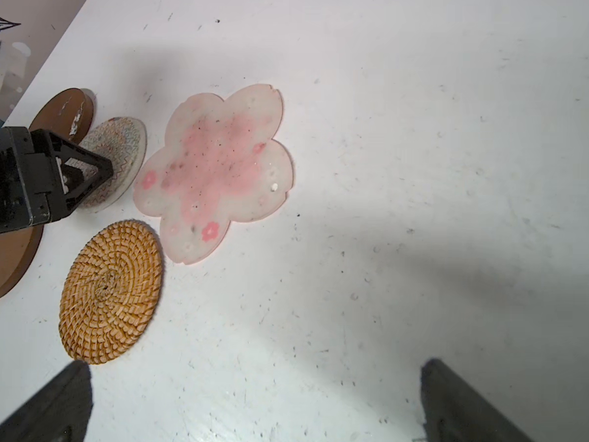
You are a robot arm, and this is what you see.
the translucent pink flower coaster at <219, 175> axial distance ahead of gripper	186 mm.
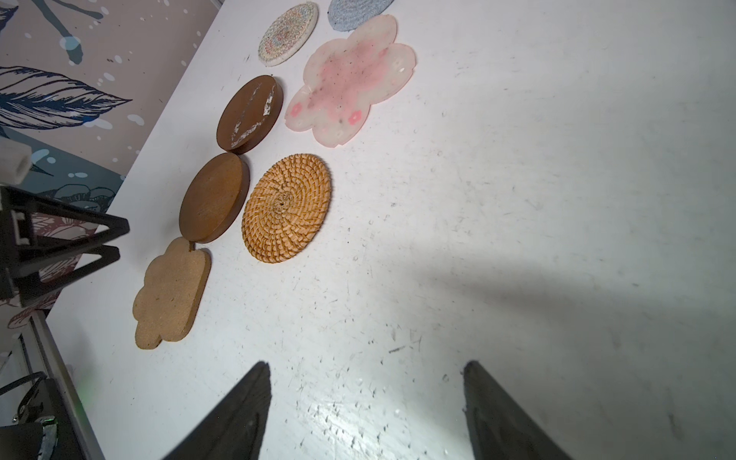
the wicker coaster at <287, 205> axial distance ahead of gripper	170 mm.
